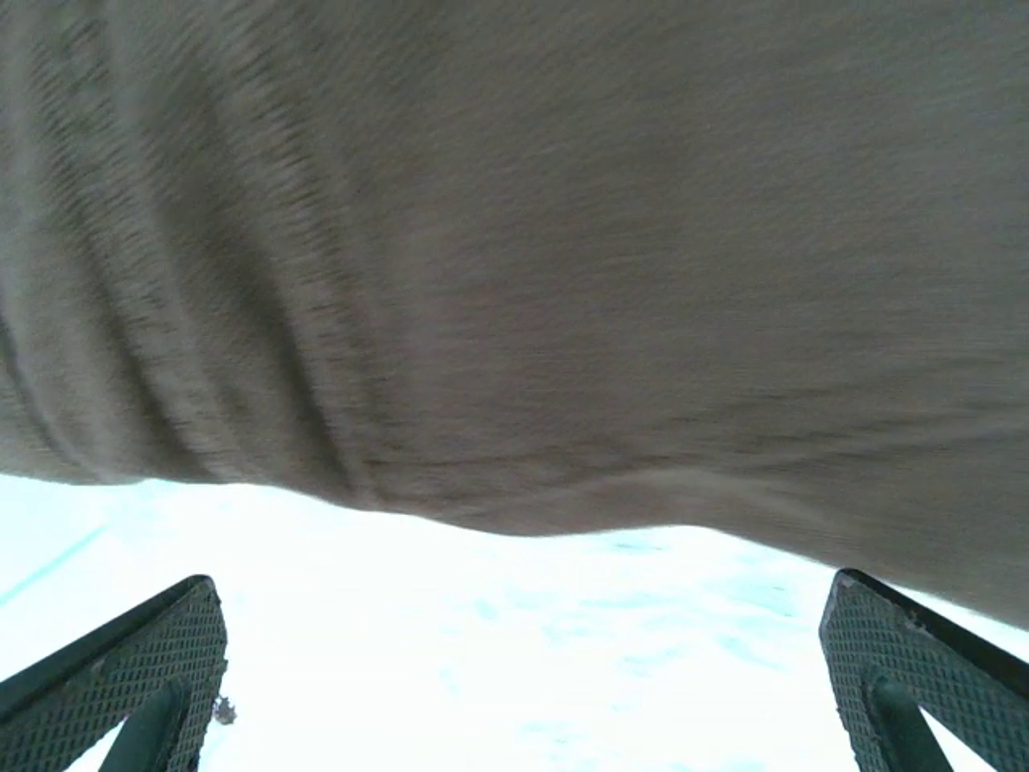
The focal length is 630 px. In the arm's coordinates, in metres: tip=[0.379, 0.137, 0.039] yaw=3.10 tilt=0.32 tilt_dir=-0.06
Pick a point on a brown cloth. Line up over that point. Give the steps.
Brown cloth: pixel (660, 185)
Where the gripper would land: (568, 504)
Offset right in the image ~ 0.012 m
Offset up in the image ~ 0.058 m
Image right, in the arm's axes = (cos(yaw), sin(yaw)) = (cos(3.10), sin(3.10)) = (-0.999, 0.042)
Image up, in the arm's axes = (-sin(yaw), cos(yaw)) = (-0.042, -0.999)
Move = offset right * image right + offset up * image up = 0.012 * (-0.999, 0.042) + 0.058 * (-0.042, -0.999) = (-0.014, -0.057) m
Target = tip + move = (0.379, 0.137) + (-0.014, -0.057) = (0.365, 0.080) m
Distance to move = sqrt((-0.014)**2 + (-0.057)**2) = 0.059 m
Lined up before the move (within 0.02 m)? 0.059 >= 0.02, so no
